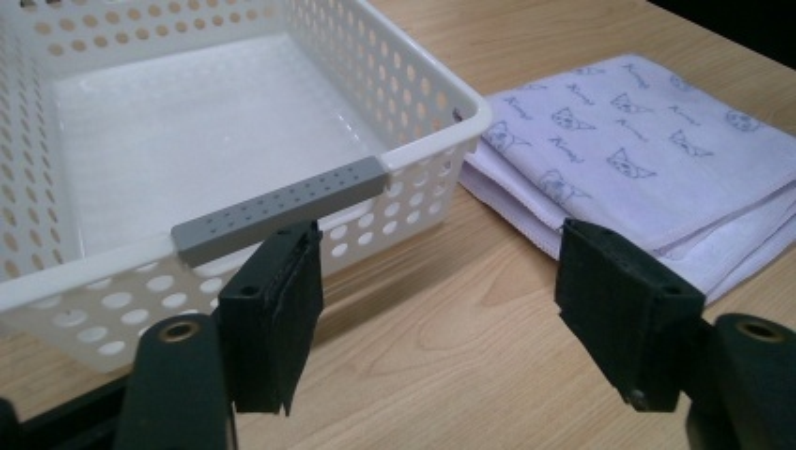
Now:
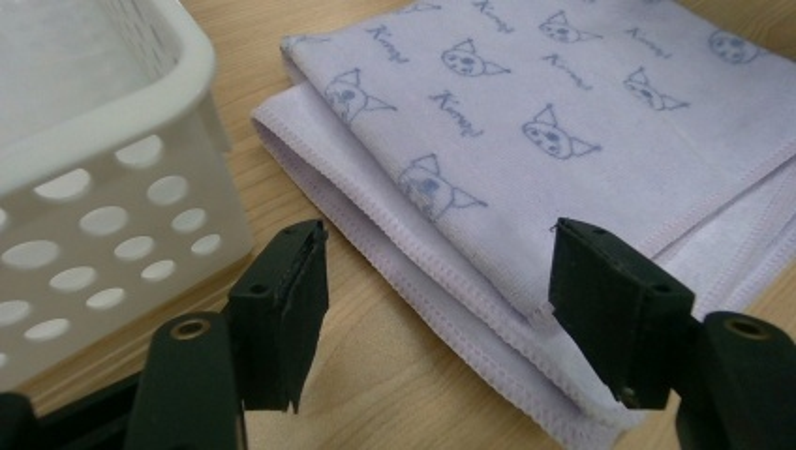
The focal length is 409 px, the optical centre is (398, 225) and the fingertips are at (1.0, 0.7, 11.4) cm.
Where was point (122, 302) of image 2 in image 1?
[370, 243]
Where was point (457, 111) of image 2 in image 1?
[566, 148]
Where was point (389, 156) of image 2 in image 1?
[532, 169]
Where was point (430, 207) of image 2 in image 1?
[560, 195]
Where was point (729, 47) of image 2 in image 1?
[739, 120]
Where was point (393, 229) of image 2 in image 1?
[535, 208]
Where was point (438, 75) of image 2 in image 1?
[551, 128]
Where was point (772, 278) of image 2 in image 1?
[770, 260]
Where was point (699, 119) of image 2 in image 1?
[720, 162]
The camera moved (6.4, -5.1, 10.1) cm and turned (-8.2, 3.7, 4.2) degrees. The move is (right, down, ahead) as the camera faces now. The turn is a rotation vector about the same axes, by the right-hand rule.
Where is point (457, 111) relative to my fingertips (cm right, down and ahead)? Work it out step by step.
Match in image 1: (566, 148)
Lens distortion: small
With the camera's turn undone = (566, 148) rotated by (8.2, -3.7, -4.2) degrees = (534, 76)
Parallax in x = 534 − 457 = 77 px
Pixels from centre = 534 − 398 = 136 px
Depth = (focal length × move right − pixels from centre × move ahead) ÷ parallax = (409 × 6.4 − 136 × 10.1) ÷ 77 = (2617.6 − 1373.6) ÷ 77 = 1244 ÷ 77 = 16.2 cm
Right of the camera = (x − centre x) × depth ÷ focal length = (457 − 398) × 16.2 ÷ 409 = 2.3 cm
Down from the camera = (y − centre y) × depth ÷ focal length = (111 − 225) × 16.2 ÷ 409 = -4.5 cm
Offset = (right, down, depth) − fingertips = (2.3, -4.5, 16.2) − (1.0, 0.7, 11.4) = (1.3, -5.2, 4.8) cm
If I closed now, would that point be between the fingertips? no
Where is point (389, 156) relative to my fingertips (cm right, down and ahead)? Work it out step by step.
Match in image 1: (532, 169)
Lens distortion: small
With the camera's turn undone = (532, 169) rotated by (8.2, -3.7, -4.2) degrees = (500, 100)
Parallax in x = 500 − 389 = 111 px
Pixels from centre = 500 − 398 = 102 px
Depth = (focal length × move right − pixels from centre × move ahead) ÷ parallax = (409 × 6.4 − 102 × 10.1) ÷ 111 = (2617.6 − 1030.2) ÷ 111 = 1587.4 ÷ 111 = 14.3 cm
Right of the camera = (x − centre x) × depth ÷ focal length = (389 − 398) × 14.3 ÷ 409 = -0.3 cm
Down from the camera = (y − centre y) × depth ÷ focal length = (156 − 225) × 14.3 ÷ 409 = -2.4 cm
Offset = (right, down, depth) − fingertips = (-0.3, -2.4, 14.3) − (1.0, 0.7, 11.4) = (-1.3, -3.1, 2.9) cm
If I closed now, would that point be between the fingertips? no
